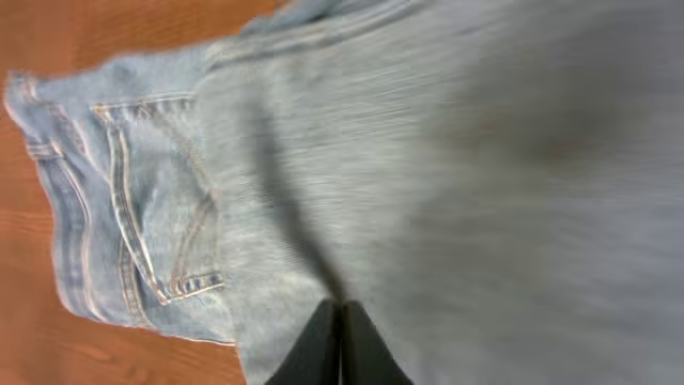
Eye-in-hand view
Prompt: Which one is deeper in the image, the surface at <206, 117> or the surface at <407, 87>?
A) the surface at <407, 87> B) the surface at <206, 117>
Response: B

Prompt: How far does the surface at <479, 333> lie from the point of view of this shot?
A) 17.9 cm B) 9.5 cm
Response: A

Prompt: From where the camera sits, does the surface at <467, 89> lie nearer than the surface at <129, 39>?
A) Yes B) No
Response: A

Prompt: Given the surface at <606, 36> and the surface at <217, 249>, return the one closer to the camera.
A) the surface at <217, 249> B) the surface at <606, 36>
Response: B

